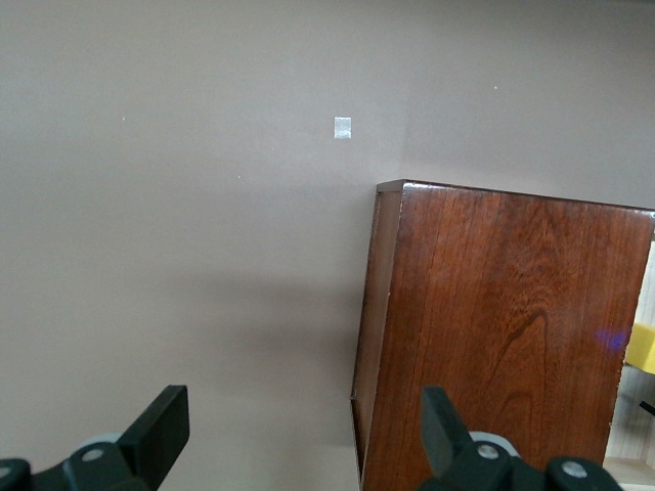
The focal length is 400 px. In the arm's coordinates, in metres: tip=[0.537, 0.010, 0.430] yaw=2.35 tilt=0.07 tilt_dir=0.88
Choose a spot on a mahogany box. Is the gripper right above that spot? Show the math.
Mahogany box: at (492, 337)
Going straight down, the gripper lands at: (321, 245)
Error right in the picture ≈ 0.175 m
Error up in the picture ≈ -0.066 m
Picture right, in the arm's axes = (cos(yaw), sin(yaw)) = (cos(2.35), sin(2.35)) = (-0.703, 0.711)
Picture up, in the arm's axes = (-sin(yaw), cos(yaw)) = (-0.711, -0.703)
Move = error right × picture right + error up × picture up = 0.175 × (-0.703, 0.711) + (-0.066) × (-0.711, -0.703) = (-0.076, 0.171) m
Target = tip + move = (0.537, 0.010) + (-0.076, 0.171) = (0.461, 0.181) m
Length of the move = √((-0.076)² + 0.171²) = 0.187 m
Lined up (within 0.02 m)? 0.187 ≥ 0.02, so no
